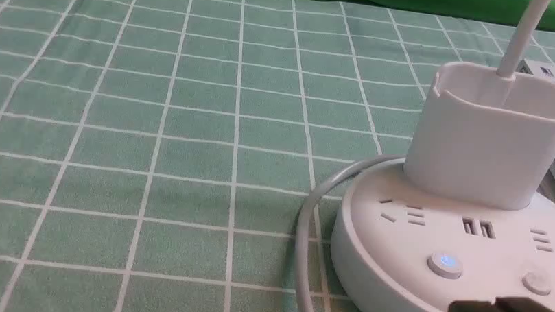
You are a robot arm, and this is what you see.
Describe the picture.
A round white power strip with sockets, buttons and a grey cord sits on a green cloth with white grid lines, with a holder-like white part rising from its top.
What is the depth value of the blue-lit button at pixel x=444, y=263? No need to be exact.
Roughly 285 millimetres from the viewpoint.
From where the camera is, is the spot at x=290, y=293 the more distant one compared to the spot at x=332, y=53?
No
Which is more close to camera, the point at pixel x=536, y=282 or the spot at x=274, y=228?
The point at pixel x=536, y=282 is nearer the lens.
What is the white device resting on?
The white device is resting on a green checked cloth.
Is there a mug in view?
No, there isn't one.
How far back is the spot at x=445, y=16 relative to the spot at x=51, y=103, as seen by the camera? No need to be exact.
Around 230 millimetres deeper.
